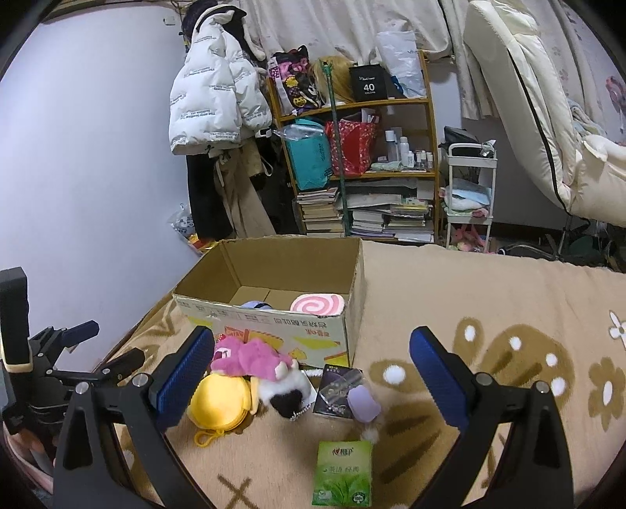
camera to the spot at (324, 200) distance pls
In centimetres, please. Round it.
Estimated at 113 centimetres.
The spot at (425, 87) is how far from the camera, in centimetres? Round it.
Close to 70 centimetres.
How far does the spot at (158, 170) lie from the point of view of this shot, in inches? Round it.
41 inches, roughly.
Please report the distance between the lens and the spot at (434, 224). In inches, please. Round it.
I'd say 40 inches.
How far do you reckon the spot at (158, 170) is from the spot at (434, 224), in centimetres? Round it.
Around 144 centimetres.
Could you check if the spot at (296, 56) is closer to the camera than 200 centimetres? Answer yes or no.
yes
